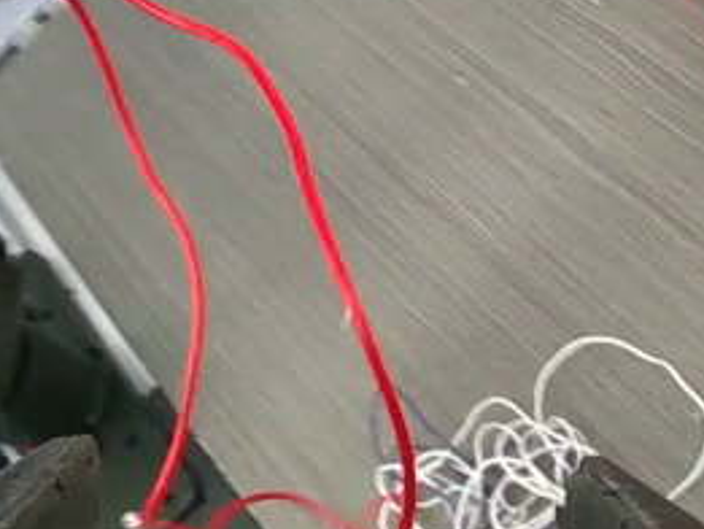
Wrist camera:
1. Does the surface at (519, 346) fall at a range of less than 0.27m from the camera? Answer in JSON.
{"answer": false}
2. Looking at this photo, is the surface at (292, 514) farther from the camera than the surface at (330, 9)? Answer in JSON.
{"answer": false}
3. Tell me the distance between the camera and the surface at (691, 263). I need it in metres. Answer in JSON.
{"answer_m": 0.442}
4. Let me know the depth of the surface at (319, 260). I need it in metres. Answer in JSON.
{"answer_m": 0.523}
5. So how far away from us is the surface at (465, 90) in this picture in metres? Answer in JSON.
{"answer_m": 0.524}
